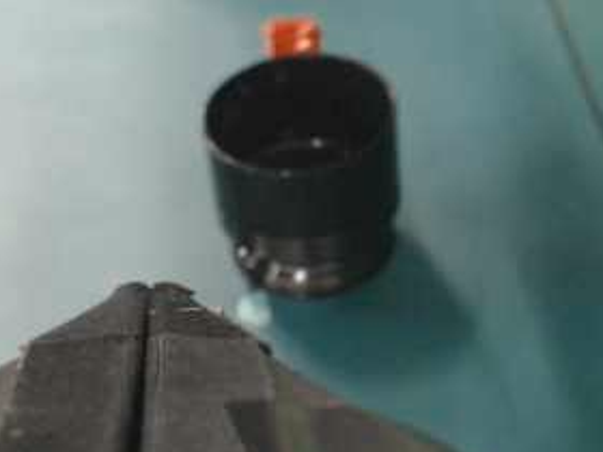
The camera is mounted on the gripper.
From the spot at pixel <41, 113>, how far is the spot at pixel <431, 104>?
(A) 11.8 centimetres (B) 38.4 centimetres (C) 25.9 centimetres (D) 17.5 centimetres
D
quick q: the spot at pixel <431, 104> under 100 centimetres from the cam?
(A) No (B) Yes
B
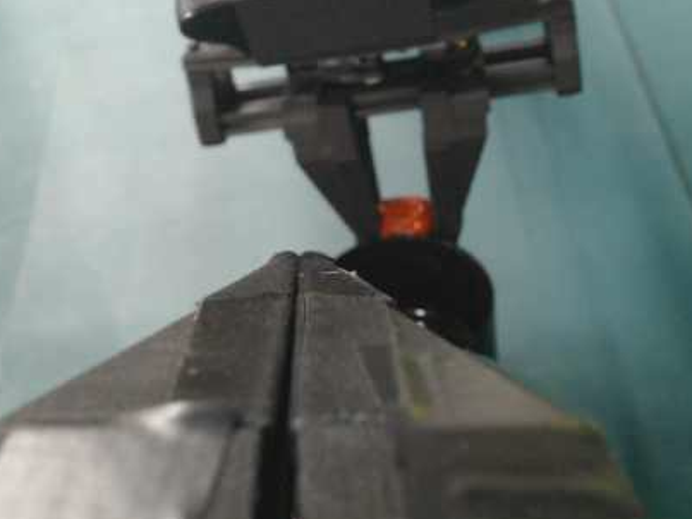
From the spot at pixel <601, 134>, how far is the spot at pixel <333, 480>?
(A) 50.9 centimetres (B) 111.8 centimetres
A
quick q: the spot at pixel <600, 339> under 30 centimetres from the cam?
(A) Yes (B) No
B
